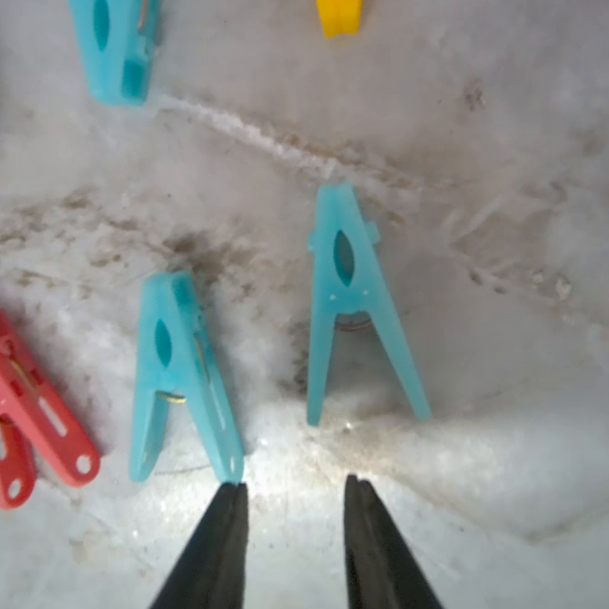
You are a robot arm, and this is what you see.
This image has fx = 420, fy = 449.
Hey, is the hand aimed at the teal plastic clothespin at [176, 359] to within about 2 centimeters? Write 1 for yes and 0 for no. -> 0
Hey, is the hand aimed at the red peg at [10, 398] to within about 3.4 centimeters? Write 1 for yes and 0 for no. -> 0
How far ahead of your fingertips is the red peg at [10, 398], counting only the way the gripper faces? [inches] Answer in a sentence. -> In the gripper's forward direction, the gap from the tips to the red peg at [10, 398] measures 1.0 inches.
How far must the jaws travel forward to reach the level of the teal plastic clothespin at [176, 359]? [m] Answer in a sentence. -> The remaining forward travel before the fingers are even with the teal plastic clothespin at [176, 359] is 0.021 meters.
